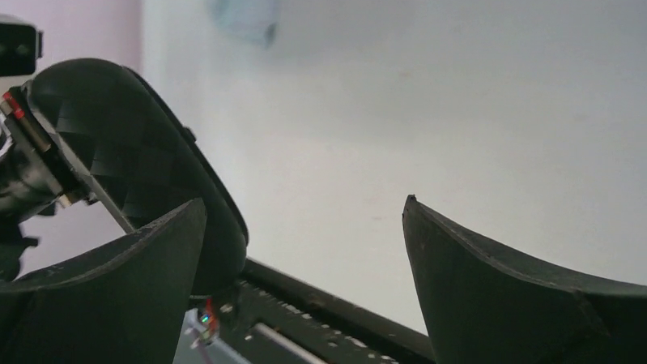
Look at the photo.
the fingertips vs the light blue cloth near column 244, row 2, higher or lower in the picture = lower
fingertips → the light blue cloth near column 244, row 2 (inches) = 16.2
